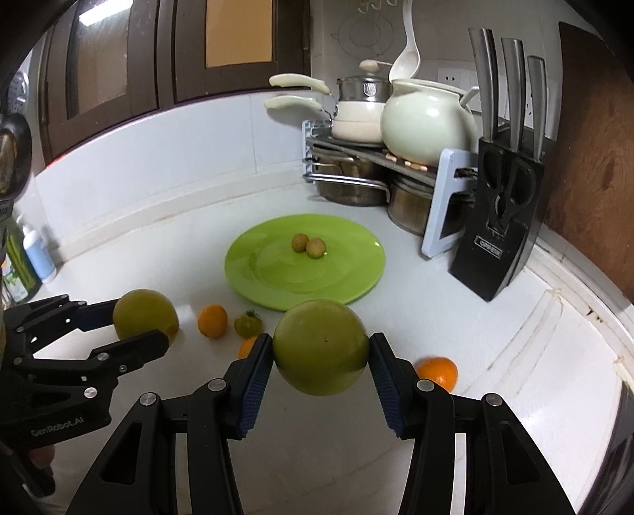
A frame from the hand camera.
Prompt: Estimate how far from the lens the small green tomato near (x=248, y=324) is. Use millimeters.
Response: Around 230 mm.

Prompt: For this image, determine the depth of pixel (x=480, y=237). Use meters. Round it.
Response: Around 0.26 m.

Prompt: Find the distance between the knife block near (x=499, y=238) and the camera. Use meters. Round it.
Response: Around 0.24 m.

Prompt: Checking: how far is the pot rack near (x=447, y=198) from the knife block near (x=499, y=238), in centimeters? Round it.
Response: Around 9 cm.

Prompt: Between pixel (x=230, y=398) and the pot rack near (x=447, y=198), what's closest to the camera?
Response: Pixel (x=230, y=398).

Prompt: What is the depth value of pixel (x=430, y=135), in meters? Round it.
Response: Around 0.26 m.

